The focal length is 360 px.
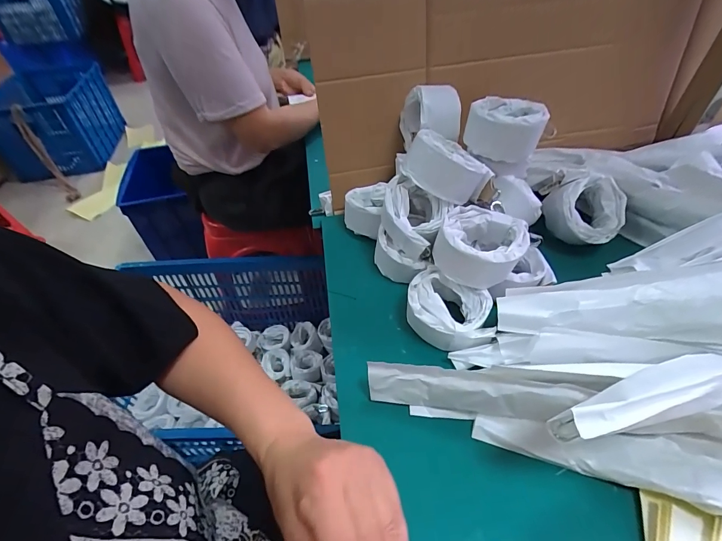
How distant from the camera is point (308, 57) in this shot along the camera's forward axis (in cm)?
128.2

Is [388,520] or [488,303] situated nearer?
[388,520]

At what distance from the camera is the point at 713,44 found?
53.2 cm

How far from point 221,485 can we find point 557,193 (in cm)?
57.0

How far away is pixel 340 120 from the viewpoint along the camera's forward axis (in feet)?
2.446

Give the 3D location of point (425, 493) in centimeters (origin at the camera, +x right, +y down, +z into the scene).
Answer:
(6.0, 20.9, 34.1)

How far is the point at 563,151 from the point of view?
0.610 meters

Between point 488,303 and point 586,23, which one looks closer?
point 488,303

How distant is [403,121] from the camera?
1.861ft

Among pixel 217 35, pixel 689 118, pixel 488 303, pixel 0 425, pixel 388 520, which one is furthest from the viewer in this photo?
pixel 217 35

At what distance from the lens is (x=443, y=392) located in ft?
1.192

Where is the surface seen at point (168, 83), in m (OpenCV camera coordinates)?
(-0.409, -0.396, 0.774)

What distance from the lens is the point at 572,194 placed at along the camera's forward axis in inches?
19.81

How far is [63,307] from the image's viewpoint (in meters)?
0.216

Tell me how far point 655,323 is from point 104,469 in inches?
17.20

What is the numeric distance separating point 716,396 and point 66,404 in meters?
0.431

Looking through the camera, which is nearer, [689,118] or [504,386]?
[504,386]

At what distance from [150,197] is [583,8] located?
143.3 centimetres

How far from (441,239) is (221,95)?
0.575 metres

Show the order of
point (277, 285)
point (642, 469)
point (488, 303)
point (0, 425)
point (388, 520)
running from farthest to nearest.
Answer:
point (277, 285)
point (488, 303)
point (642, 469)
point (388, 520)
point (0, 425)

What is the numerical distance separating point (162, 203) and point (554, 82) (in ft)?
4.752

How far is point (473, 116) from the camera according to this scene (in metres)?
0.461

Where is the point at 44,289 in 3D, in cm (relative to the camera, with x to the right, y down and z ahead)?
(-18.1, 1.1, 20.9)
